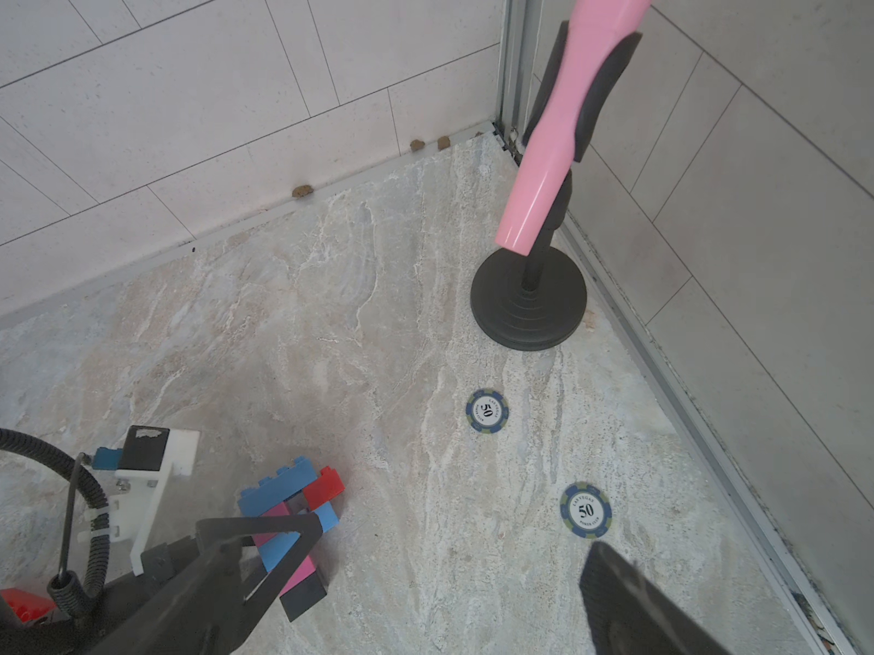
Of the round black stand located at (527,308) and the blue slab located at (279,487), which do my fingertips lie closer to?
Nearer: the blue slab
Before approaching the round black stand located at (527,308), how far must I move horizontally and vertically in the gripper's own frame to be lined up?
Right 11.6 cm, down 4.3 cm
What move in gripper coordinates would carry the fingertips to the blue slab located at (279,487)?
Left 10.9 cm, down 14.9 cm, forward 16.4 cm
